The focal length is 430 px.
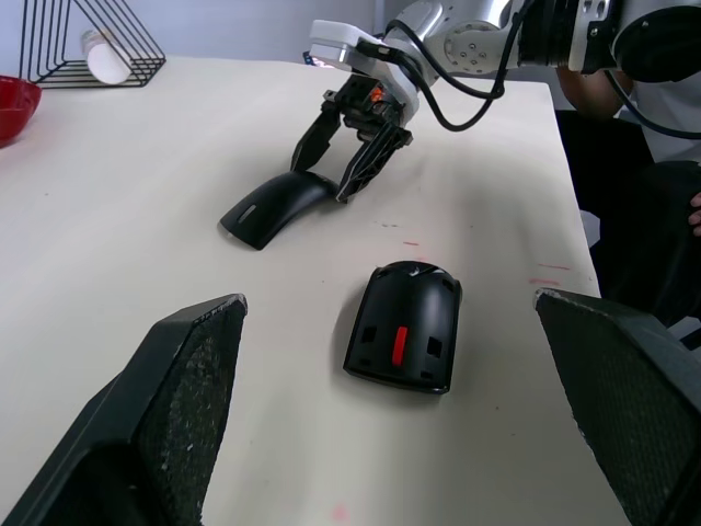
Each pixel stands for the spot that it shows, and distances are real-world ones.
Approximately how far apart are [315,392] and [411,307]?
2.80 inches

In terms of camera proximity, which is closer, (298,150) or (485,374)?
(485,374)

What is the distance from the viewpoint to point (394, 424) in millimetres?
220

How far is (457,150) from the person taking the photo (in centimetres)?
46.8

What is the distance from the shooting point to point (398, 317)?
24.3 cm

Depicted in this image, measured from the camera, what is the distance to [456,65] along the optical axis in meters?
0.377

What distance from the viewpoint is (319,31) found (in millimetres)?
328

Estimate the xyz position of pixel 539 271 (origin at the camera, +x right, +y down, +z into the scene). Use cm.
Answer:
(13.7, 0.6, 31.1)

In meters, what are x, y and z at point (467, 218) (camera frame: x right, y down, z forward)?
(0.099, -0.038, 0.366)

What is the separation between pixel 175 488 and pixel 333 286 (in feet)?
0.796

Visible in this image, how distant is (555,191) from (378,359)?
0.884ft

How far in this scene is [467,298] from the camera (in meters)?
0.292

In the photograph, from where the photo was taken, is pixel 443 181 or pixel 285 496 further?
pixel 443 181

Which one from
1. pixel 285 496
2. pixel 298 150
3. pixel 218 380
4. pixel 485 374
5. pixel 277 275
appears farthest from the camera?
pixel 298 150

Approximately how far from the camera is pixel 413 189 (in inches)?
16.05

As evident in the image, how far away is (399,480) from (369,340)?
0.248 ft

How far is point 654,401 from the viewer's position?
63 millimetres

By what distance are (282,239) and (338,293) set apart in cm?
8.0

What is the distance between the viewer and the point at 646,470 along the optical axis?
65 mm

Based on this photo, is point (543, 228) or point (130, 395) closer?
point (130, 395)

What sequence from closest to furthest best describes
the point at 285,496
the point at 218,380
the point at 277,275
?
1. the point at 218,380
2. the point at 285,496
3. the point at 277,275

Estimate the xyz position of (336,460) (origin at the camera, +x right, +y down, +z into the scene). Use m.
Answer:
(-0.006, 0.095, 0.206)

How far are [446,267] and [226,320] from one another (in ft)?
0.816
